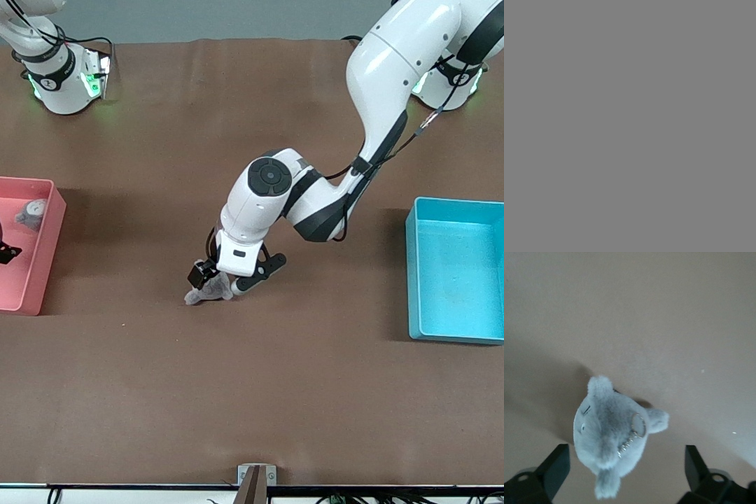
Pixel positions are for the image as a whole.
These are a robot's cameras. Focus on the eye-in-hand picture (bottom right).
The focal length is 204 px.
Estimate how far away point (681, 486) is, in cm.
32.2
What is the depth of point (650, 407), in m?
0.268
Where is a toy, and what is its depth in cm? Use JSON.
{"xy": [609, 433], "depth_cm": 18.4}
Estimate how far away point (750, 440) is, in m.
0.359
